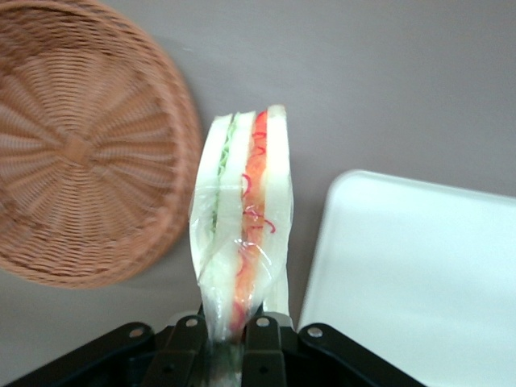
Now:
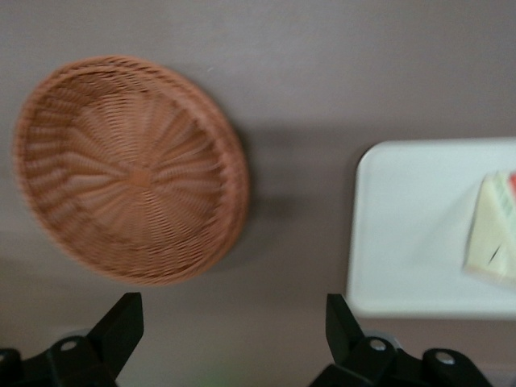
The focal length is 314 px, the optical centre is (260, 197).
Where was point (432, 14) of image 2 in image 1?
[426, 48]
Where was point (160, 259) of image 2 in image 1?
[74, 255]
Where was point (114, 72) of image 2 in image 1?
[75, 16]
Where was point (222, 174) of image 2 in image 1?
[175, 168]
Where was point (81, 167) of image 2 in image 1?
[9, 124]
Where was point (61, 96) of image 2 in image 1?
[5, 30]
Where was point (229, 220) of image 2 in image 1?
[169, 219]
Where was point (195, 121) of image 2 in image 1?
[158, 99]
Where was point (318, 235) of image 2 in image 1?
hidden
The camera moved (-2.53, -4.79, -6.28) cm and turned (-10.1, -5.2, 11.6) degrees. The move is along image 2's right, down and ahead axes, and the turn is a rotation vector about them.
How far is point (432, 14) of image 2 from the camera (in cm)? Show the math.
Match in image 1: (426, 48)
Lens distortion: small
Without the rotation = (426, 48) rotated by (10.1, 5.2, -11.6) degrees = (442, -79)
Shift in y = -79 - 14 = -93 px
Pixels from centre = -79 - 197 = -276 px
Depth = (focal length * move down - pixels from centre * move ahead) / shift = (314 * (-4.79) - (-276) * (-6.28)) / (-93) = (-1504.06 - 1733.28) / (-93) = -3237.34 / (-93) = 34.8 cm
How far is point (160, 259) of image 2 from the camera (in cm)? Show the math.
Match in image 1: (74, 255)
Lens distortion: small
Without the rotation = (74, 255) rotated by (10.1, 5.2, -11.6) degrees = (123, 229)
Shift in x = 123 - 160 = -37 px
Pixels from centre = 123 - 260 = -137 px
Depth = (focal length * move right - pixels from centre * move ahead) / shift = (314 * (-2.53) - (-137) * (-6.28)) / (-37) = (-794.42 - 860.36) / (-37) = -1654.78 / (-37) = 44.7 cm
